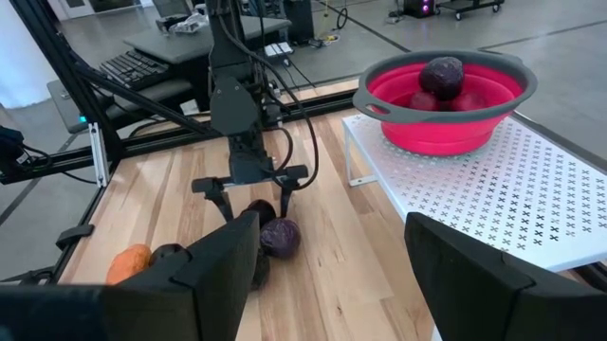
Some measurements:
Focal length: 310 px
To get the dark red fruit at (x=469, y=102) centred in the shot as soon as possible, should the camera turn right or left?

right

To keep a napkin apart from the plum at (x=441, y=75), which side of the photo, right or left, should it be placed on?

left

